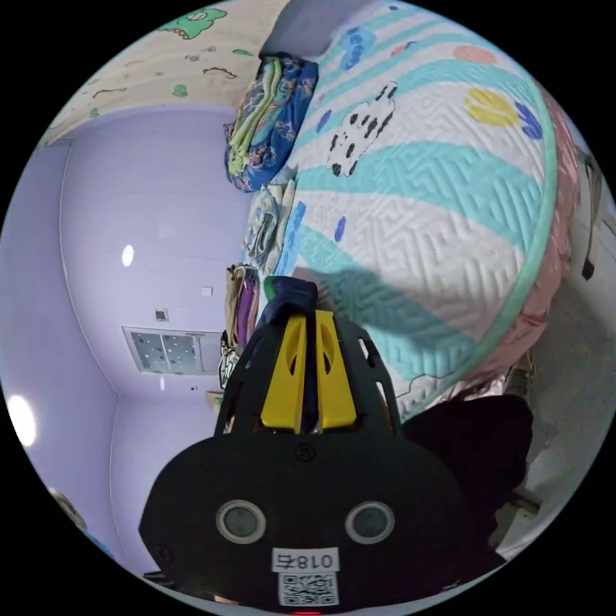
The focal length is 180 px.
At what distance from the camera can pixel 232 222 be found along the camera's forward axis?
1398 millimetres

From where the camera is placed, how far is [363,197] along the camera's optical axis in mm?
192

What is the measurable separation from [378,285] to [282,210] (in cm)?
42.3

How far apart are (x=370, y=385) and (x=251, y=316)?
30.14 inches

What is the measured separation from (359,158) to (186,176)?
64.31 inches

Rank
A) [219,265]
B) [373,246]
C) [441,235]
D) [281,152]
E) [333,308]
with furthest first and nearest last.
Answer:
[219,265] → [281,152] → [333,308] → [373,246] → [441,235]

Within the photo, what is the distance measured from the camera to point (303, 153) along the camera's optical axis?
0.408 meters

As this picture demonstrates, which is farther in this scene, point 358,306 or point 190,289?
point 190,289

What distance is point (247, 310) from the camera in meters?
0.762

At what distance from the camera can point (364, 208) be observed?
7.47 inches

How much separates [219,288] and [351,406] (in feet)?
6.272

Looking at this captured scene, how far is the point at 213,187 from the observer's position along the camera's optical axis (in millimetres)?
1171

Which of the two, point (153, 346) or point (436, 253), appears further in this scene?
point (153, 346)

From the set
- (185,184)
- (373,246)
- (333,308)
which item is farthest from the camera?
(185,184)

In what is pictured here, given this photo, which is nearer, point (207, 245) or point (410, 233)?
point (410, 233)

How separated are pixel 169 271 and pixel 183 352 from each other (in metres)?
1.120

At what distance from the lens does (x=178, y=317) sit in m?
1.706

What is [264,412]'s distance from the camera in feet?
0.198

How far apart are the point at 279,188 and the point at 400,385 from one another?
539 mm

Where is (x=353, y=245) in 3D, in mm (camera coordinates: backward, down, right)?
(-210, -83, 54)

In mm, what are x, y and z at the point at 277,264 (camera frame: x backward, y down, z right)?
(-544, -152, -99)

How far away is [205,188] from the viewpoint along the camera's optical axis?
3.761ft

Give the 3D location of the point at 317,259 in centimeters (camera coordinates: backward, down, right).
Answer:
(-30.0, -9.1, 1.4)
